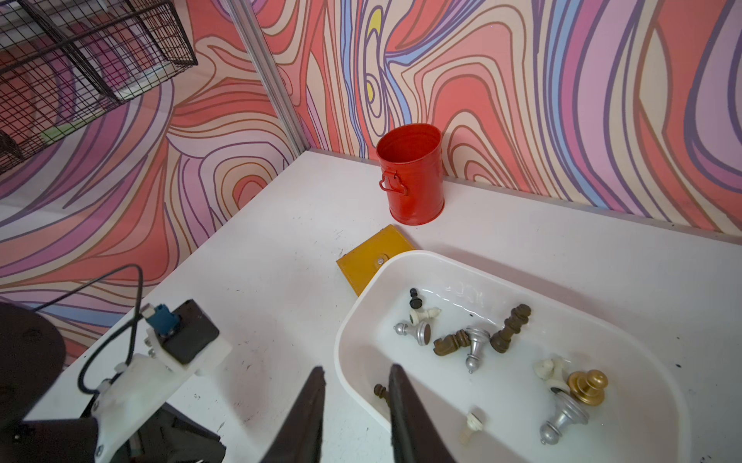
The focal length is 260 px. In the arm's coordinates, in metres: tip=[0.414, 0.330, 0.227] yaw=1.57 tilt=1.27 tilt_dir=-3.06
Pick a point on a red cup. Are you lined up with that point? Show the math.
Red cup: at (408, 148)
Where the gripper would land, going straight down: (415, 460)
Error right in the image ~ 0.049 m (as if seen from straight overhead; perspective puts the point's pixel left of the landing spot)
Error up in the image ~ 0.366 m
Image right, in the arm's axes = (cos(yaw), sin(yaw)) = (cos(1.57), sin(1.57)) = (0.001, 1.000)
Image up, in the arm's axes = (-sin(yaw), cos(yaw)) = (-1.000, 0.001)
Move = error right * image right + error up * image up = 0.049 * (0.001, 1.000) + 0.366 * (-1.000, 0.001) = (-0.366, 0.049) m
Target = tip + move = (0.414, 0.330) + (-0.366, 0.049) = (0.048, 0.379) m
Distance to move = sqrt((-0.366)**2 + 0.049**2) = 0.369 m
Lined up (within 0.02 m)? 0.369 >= 0.02, so no
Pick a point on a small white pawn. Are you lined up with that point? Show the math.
Small white pawn: at (418, 314)
Where the gripper would land, going straight down: (415, 460)
Error right in the image ~ 0.023 m
Error up in the image ~ 0.130 m
Image right, in the arm's axes = (cos(yaw), sin(yaw)) = (cos(1.57), sin(1.57)) = (0.001, 1.000)
Image up, in the arm's axes = (-sin(yaw), cos(yaw)) = (-1.000, 0.001)
Move = error right * image right + error up * image up = 0.023 * (0.001, 1.000) + 0.130 * (-1.000, 0.001) = (-0.130, 0.023) m
Target = tip + move = (0.414, 0.330) + (-0.130, 0.023) = (0.284, 0.353) m
Distance to move = sqrt((-0.130)**2 + 0.023**2) = 0.132 m
Lined up (within 0.02 m)? 0.132 >= 0.02, so no
